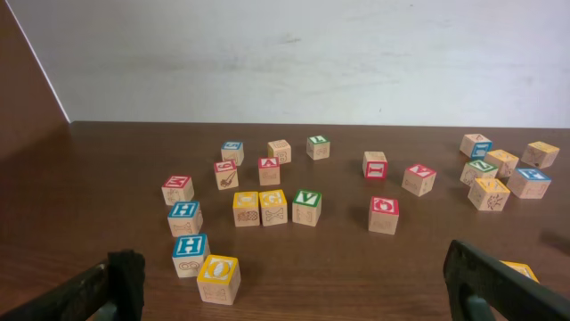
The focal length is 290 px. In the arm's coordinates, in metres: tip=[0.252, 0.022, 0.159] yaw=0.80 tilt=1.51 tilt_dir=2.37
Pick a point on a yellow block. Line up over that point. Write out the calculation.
Yellow block: pixel (218, 267)
Spot straight below the gripper: below the picture
Error right in the picture ~ -0.061 m
Error up in the picture ~ 0.116 m
Picture right, in the arm's axes = (cos(yaw), sin(yaw)) = (cos(0.80), sin(0.80)) = (0.697, 0.717)
Picture up, in the arm's axes = (-sin(yaw), cos(yaw)) = (-0.717, 0.697)
Move = error right * picture right + error up * picture up = -0.061 * (0.697, 0.717) + 0.116 * (-0.717, 0.697) = (-0.126, 0.037) m
Goal = tip + move = (0.252, 0.022) + (-0.126, 0.037) = (0.126, 0.059) m
Length of the move = sqrt((-0.126)**2 + 0.037**2) = 0.131 m
Already lined up (within 0.02 m)? 0.131 >= 0.02, so no
